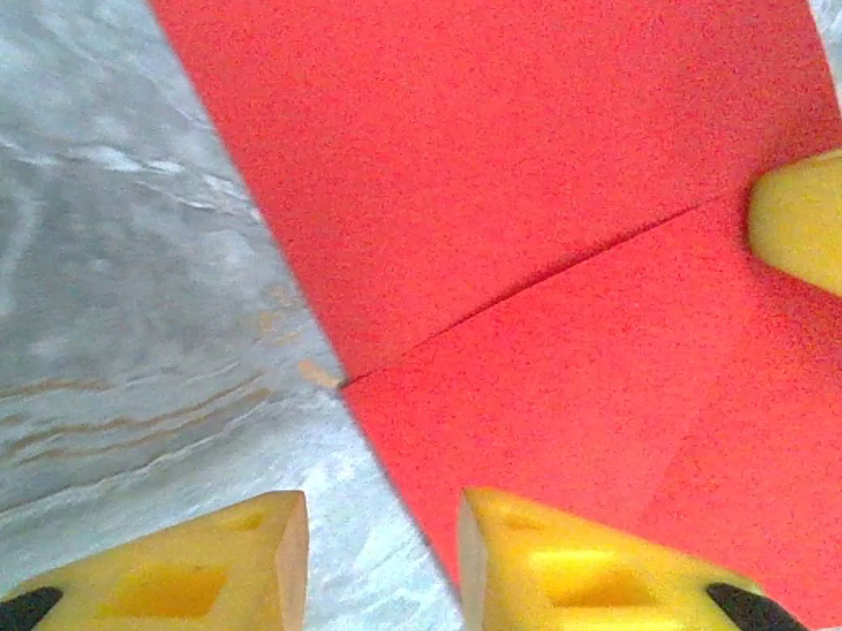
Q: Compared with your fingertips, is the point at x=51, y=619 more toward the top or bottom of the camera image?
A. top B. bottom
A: B. bottom
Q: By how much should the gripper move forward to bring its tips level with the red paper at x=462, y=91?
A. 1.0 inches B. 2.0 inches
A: B. 2.0 inches
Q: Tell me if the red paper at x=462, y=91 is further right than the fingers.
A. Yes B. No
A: A. Yes
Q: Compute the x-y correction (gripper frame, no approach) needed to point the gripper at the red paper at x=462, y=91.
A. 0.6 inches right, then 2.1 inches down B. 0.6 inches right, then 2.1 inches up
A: B. 0.6 inches right, then 2.1 inches up
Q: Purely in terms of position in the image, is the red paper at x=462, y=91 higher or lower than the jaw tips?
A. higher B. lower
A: A. higher
